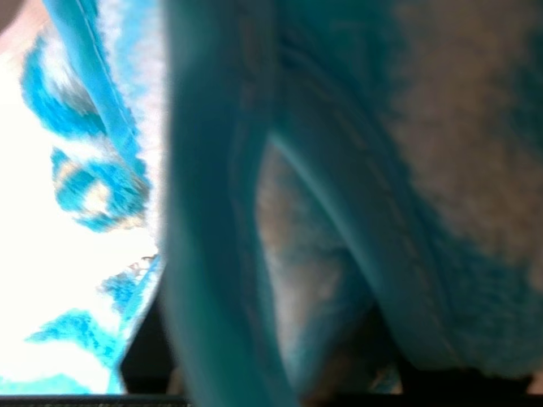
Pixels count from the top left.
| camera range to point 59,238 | 153 millimeters |
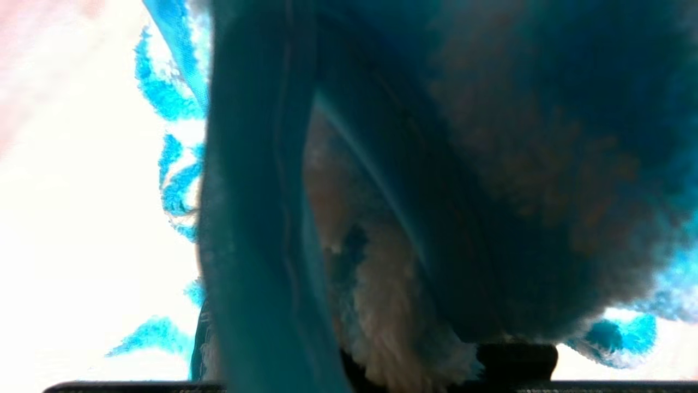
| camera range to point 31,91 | 136 millimeters |
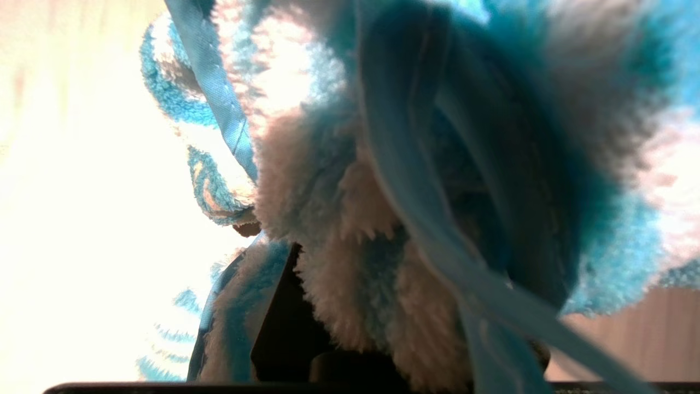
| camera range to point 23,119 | 204 millimeters |
